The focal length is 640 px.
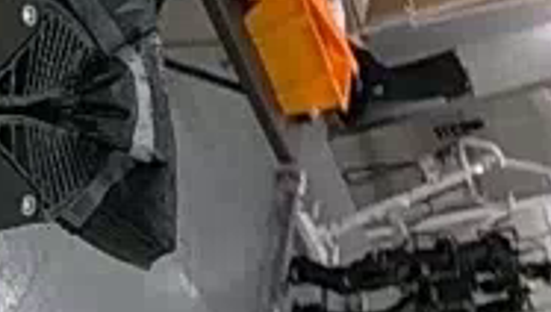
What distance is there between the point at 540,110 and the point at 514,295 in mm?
2594

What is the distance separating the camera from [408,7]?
146.19 inches

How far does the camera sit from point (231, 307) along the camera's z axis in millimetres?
2825

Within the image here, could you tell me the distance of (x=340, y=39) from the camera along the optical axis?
149.7cm

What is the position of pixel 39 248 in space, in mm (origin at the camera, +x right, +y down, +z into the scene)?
(-653, 255, 1839)

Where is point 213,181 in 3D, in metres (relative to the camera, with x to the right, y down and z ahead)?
(-0.274, 0.108, 2.920)

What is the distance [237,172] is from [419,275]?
39.77 inches

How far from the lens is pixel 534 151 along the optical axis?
5.36 metres

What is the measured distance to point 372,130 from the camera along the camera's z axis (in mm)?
5330

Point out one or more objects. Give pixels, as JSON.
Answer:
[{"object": "crumpled packet", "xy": [137, 183]}]

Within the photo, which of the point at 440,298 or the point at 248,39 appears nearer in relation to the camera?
the point at 248,39

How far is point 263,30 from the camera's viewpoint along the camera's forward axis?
1.45m

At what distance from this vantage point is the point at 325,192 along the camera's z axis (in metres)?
4.33

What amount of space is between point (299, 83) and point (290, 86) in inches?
0.93

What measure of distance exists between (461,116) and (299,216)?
2.32 meters

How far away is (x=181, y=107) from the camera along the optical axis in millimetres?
2792

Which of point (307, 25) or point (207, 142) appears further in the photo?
point (207, 142)
